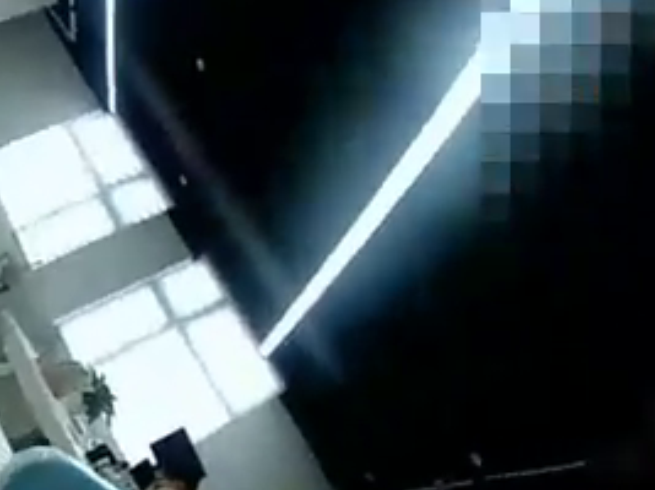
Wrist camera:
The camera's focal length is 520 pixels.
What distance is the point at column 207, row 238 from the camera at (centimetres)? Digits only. 489.1
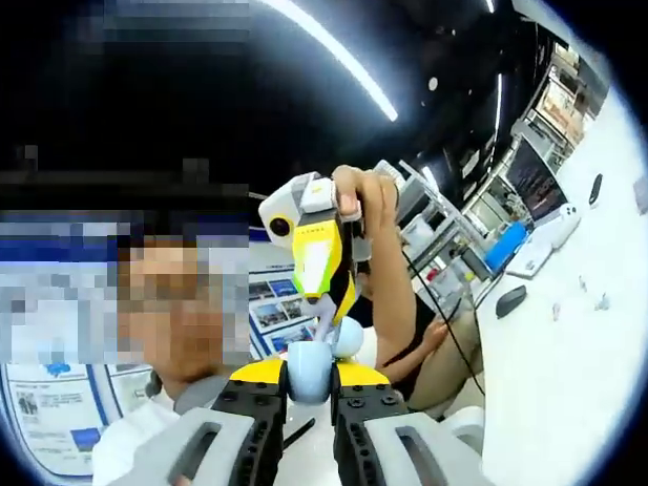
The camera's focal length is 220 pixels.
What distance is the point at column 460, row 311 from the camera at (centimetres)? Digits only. 72.8
